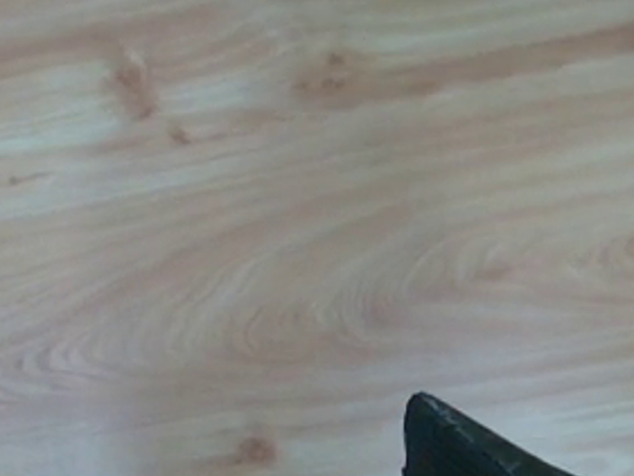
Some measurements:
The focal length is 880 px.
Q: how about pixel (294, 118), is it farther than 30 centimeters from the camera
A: Yes
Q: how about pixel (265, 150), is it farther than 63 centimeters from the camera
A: No
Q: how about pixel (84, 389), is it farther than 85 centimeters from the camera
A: No
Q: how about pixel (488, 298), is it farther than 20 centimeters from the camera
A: Yes
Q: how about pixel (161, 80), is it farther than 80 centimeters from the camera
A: No
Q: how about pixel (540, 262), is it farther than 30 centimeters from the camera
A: Yes
